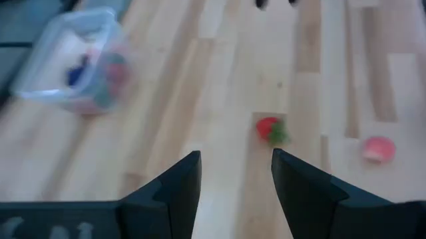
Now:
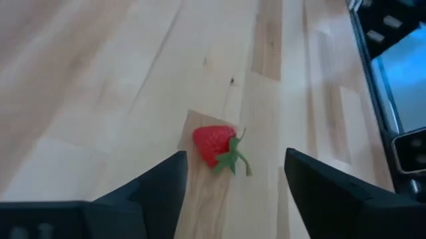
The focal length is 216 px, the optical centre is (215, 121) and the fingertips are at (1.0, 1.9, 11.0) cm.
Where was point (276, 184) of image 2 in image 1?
[319, 145]
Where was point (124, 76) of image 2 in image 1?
[212, 101]
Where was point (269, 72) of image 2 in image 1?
[310, 68]
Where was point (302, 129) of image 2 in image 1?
[342, 104]
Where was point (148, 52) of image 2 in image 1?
[222, 82]
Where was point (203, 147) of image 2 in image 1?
[261, 132]
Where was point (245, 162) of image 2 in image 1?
[287, 137]
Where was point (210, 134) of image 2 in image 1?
[262, 123]
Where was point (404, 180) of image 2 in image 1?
out of view
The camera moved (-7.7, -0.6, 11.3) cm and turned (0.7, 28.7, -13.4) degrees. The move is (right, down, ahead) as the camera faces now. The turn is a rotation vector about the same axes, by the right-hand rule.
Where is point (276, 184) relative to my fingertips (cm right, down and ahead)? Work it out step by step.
Match in image 1: (319, 145)
Lens distortion: small
Without the rotation = (319, 145) rotated by (-0.7, -28.7, 13.4) degrees = (197, 155)
Parallax in x = 197 − 276 = -79 px
Pixels from centre = 197 − 215 = -18 px
Depth = (focal length × move right − pixels from centre × move ahead) ÷ parallax = (216 × (-7.7) − (-18) × 11.3) ÷ (-79) = (-1663.2 − (-203.4)) ÷ (-79) = -1459.8 ÷ (-79) = 18.5 cm
Right of the camera = (x − centre x) × depth ÷ focal length = (276 − 215) × 18.5 ÷ 216 = 5.2 cm
Down from the camera = (y − centre y) × depth ÷ focal length = (184 − 121) × 18.5 ÷ 216 = 5.4 cm
Offset = (right, down, depth) − fingertips = (5.2, 5.4, 18.5) − (1.0, 1.9, 11.0) = (4.2, 3.5, 7.5) cm
Is that point where the fingertips would close? no
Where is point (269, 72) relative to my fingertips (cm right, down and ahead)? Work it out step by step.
Match in image 1: (310, 68)
Lens distortion: small
Without the rotation = (310, 68) rotated by (-0.7, -28.7, 13.4) degrees = (205, 85)
Parallax in x = 205 − 269 = -64 px
Pixels from centre = 205 − 215 = -10 px
Depth = (focal length × move right − pixels from centre × move ahead) ÷ parallax = (216 × (-7.7) − (-10) × 11.3) ÷ (-64) = (-1663.2 − (-113)) ÷ (-64) = -1550.2 ÷ (-64) = 24.2 cm
Right of the camera ≈ 6.2 cm
Down from the camera ≈ -5.5 cm
Offset = (right, down, depth) − fingertips = (6.2, -5.5, 24.2) − (1.0, 1.9, 11.0) = (5.2, -7.4, 13.2) cm
Is that point where the fingertips would close? no
